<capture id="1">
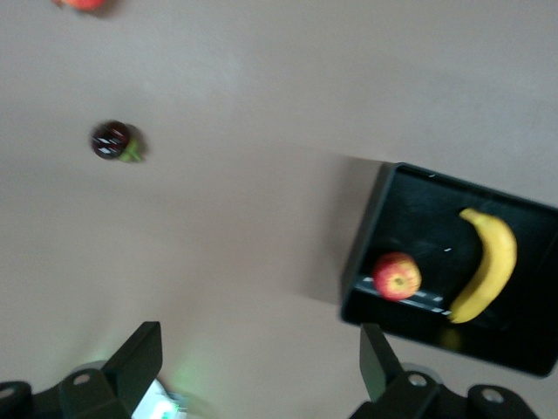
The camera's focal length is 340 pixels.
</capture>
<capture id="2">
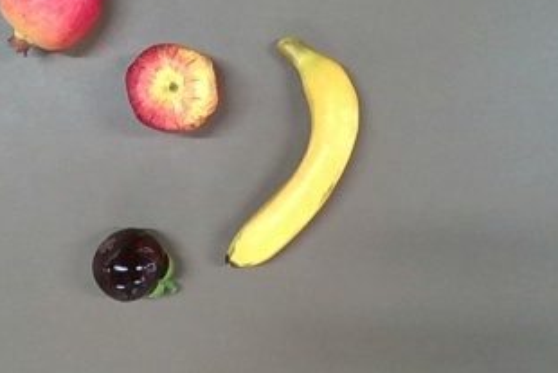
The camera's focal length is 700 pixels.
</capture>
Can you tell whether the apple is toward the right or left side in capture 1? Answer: right
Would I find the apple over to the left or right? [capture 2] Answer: left
